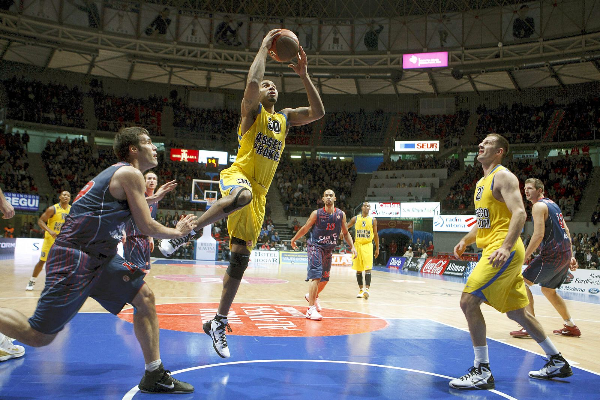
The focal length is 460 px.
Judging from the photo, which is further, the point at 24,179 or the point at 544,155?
the point at 544,155

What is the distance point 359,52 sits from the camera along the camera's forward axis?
27453 millimetres

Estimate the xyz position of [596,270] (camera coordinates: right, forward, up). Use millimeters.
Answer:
(9469, 14750, -2264)

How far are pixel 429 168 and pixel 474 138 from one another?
3965mm

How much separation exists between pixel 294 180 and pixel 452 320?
26.1m

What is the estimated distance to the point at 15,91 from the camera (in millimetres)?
29688

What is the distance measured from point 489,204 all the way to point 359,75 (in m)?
24.3

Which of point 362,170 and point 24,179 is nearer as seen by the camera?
point 24,179

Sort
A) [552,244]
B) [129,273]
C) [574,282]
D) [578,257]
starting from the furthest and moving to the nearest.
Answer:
1. [578,257]
2. [574,282]
3. [552,244]
4. [129,273]

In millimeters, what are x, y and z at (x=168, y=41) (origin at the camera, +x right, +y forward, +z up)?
(-7521, 26422, 9076)

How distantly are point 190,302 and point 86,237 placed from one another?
18.6ft

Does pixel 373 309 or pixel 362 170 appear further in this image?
pixel 362 170

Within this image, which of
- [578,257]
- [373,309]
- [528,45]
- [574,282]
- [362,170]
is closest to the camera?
[373,309]

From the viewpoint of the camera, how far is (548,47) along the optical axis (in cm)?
2400

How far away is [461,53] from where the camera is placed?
2559cm

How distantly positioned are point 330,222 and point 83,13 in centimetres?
2345

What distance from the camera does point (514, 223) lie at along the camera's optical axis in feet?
13.4

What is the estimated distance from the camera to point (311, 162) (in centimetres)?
3478

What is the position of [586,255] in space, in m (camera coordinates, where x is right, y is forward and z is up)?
(12.03, 19.41, -2.35)

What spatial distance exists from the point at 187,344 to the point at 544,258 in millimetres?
5165

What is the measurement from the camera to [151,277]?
43.9 feet

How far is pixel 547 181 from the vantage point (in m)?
27.4

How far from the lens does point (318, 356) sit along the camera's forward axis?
4996 millimetres
